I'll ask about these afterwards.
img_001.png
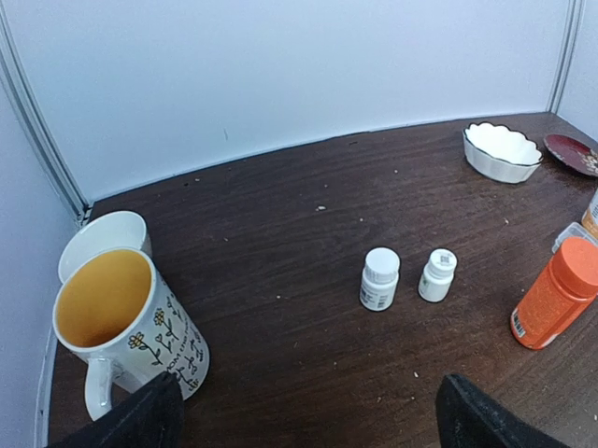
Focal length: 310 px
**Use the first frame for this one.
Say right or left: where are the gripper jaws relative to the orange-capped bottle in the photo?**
left

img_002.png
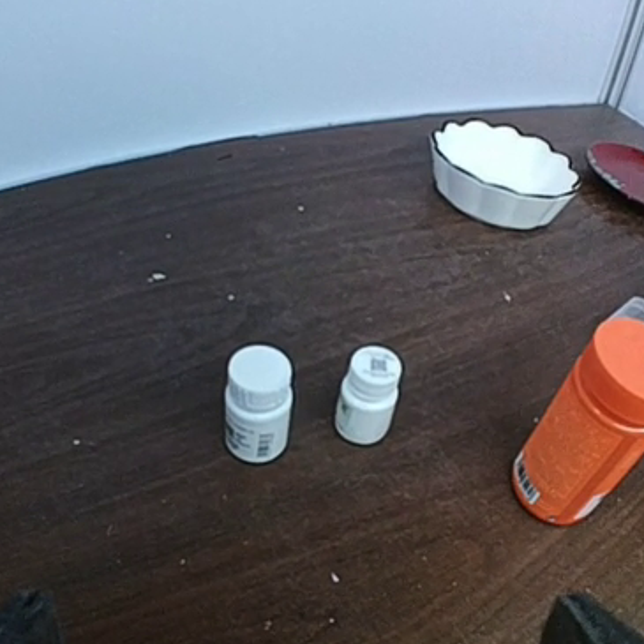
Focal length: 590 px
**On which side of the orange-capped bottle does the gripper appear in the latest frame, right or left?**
left

